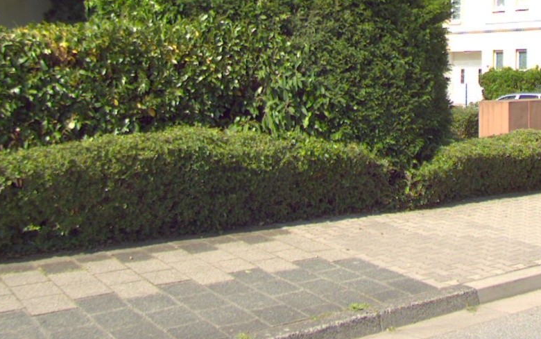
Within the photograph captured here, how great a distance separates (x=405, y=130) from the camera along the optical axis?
26.1 feet

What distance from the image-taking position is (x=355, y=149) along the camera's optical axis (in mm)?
7367

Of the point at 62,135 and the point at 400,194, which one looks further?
the point at 400,194

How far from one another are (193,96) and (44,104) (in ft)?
5.51

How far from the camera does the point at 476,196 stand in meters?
8.63

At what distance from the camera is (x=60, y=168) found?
560 centimetres

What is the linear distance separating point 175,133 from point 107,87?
0.89m

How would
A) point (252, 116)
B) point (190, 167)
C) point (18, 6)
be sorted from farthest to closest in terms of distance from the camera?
point (18, 6) → point (252, 116) → point (190, 167)

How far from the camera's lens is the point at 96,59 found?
21.2 ft

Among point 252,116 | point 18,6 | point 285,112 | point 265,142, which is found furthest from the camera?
point 18,6

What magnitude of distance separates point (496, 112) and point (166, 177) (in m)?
12.3

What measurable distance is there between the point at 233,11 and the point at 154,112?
1440mm

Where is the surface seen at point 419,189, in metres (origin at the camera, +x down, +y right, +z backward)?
(0.21, 1.73, -8.05)

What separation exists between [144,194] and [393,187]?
9.97 ft

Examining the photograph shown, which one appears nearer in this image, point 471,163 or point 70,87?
point 70,87

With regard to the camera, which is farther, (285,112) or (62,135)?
(285,112)

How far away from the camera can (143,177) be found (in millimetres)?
6031

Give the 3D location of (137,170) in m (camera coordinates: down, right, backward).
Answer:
(0.00, -1.18, -6.15)

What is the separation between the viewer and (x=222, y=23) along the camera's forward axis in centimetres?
728

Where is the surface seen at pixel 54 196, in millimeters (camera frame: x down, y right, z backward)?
(200, -1759, -5667)

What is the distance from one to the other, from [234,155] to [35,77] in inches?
76.0

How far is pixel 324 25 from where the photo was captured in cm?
733

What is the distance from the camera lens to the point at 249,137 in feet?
22.3
